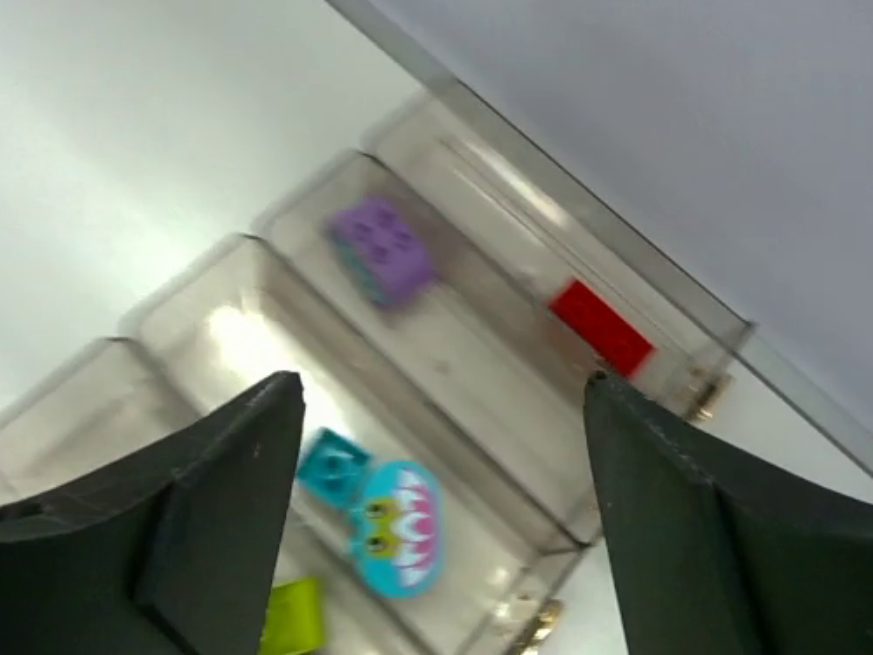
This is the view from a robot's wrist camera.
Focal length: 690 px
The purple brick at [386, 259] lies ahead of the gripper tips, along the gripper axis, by 0.174m.
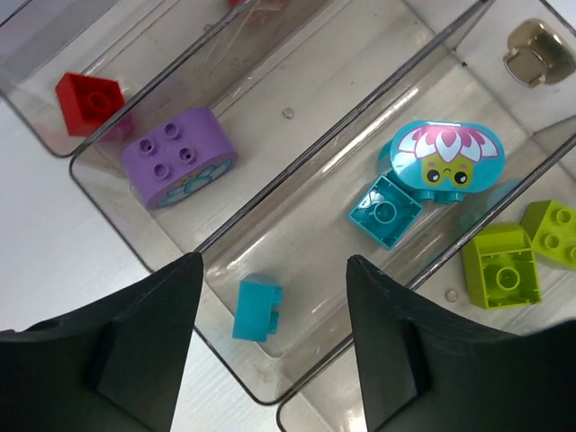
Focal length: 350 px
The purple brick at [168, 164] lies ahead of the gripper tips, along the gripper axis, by 0.062m.
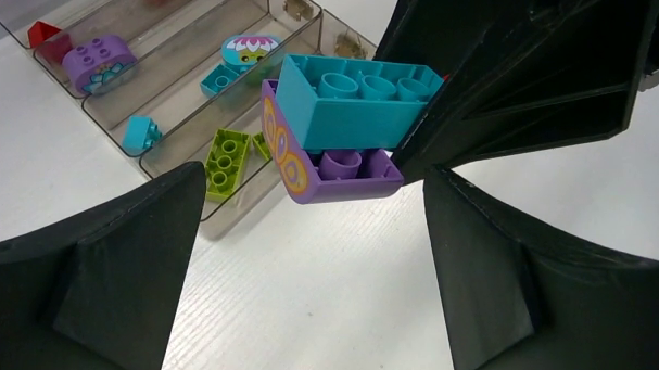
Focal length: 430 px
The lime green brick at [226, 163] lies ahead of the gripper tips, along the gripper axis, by 0.135m.
